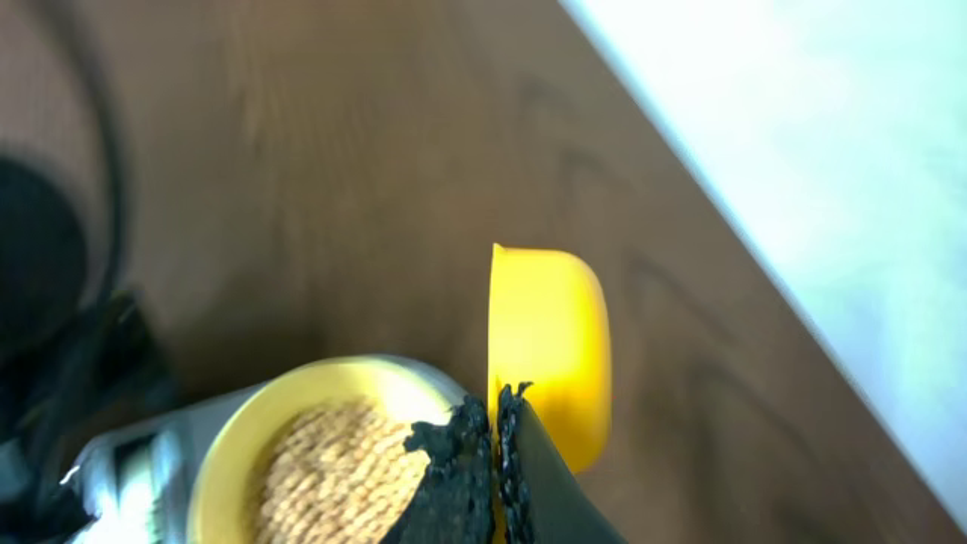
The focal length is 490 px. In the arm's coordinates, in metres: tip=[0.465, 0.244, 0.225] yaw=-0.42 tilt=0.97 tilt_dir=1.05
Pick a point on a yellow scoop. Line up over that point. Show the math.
Yellow scoop: pixel (552, 348)
Going straight down, the gripper lands at: (424, 521)
Offset right in the image: about 0.017 m
Offset up in the image: about 0.023 m
Image right, in the arm's axes = (cos(yaw), sin(yaw)) = (cos(-0.42), sin(-0.42)) = (0.913, -0.408)
Image up, in the arm's axes = (-sin(yaw), cos(yaw)) = (0.408, 0.913)
Move = offset right * image right + offset up * image up = 0.017 * (0.913, -0.408) + 0.023 * (0.408, 0.913) = (0.025, 0.014) m
New position = tip + move = (0.465, 0.244) + (0.025, 0.014) = (0.490, 0.258) m
Distance to move = sqrt(0.025^2 + 0.014^2) = 0.029 m
Lined up already (within 0.02 m)? 0.029 >= 0.02, so no
